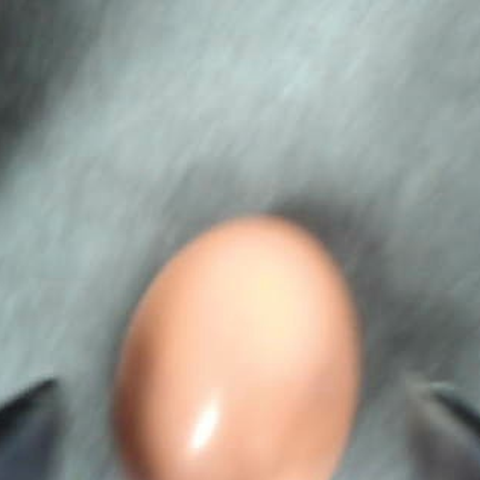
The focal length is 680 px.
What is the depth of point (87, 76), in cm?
15.7
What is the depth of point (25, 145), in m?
0.156
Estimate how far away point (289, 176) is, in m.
0.152
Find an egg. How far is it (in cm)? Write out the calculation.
Pixel: (237, 386)
Endpoints: (114, 389), (357, 389)
Apparent size = 357 − 114 = 243 px
Actual size ≈ 4.4 cm
Distance = focal length × actual size ÷ apparent size = 680 × 4.4 ÷ 243 = 12.3 cm
